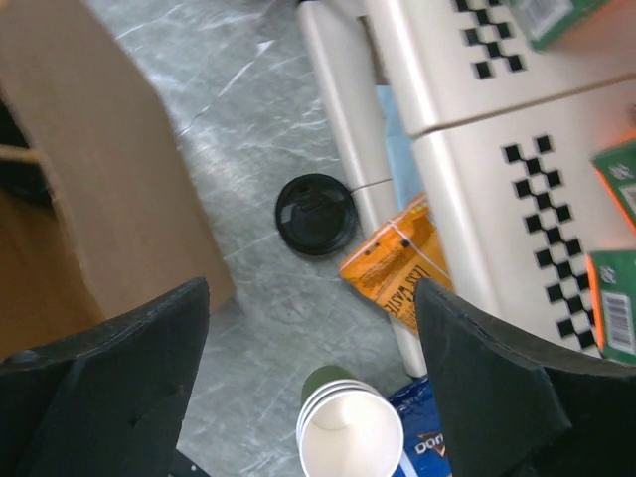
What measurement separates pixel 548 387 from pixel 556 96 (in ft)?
0.893

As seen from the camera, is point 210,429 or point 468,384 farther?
point 210,429

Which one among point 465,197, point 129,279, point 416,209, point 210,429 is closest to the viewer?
point 129,279

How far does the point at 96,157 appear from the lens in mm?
189

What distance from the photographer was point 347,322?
0.469 metres

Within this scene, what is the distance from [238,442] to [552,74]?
1.534 feet

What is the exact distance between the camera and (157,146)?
13.05 inches

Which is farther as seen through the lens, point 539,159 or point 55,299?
point 55,299

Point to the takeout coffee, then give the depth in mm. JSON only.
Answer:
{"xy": [316, 214], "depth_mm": 447}

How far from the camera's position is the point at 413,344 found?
1.470 ft

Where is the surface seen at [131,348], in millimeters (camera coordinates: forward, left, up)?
(90, 45, -26)

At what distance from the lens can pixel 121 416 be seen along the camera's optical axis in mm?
86

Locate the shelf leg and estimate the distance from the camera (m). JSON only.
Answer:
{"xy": [343, 109], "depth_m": 0.456}

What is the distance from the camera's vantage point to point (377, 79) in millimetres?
441

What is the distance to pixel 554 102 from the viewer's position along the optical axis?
0.267 meters

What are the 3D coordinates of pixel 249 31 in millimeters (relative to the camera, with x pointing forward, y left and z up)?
(474, 92, 250)

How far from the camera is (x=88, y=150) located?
0.183 m

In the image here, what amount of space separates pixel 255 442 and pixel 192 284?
385 millimetres
